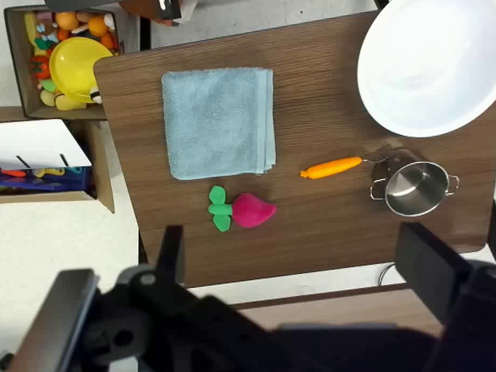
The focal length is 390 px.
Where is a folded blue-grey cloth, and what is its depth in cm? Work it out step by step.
Position in the image: (219, 123)
Opposite edges: (164, 126), (272, 119)
Size in the image = √((272 - 164)² + (126 - 119)²) = 108 px
Physical size ≈ 17.0 cm
Depth = focal length · physical size / size in the image = 390 · 17.0 / 108 = 61.4 cm
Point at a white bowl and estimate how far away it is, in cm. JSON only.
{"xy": [436, 64], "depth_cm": 58.5}
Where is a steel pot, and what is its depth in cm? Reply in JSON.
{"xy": [416, 188], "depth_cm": 64.2}
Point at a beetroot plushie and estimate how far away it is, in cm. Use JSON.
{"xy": [252, 210], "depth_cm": 65.8}
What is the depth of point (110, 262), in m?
1.697
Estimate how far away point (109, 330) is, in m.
0.108
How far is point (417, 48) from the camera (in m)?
0.576
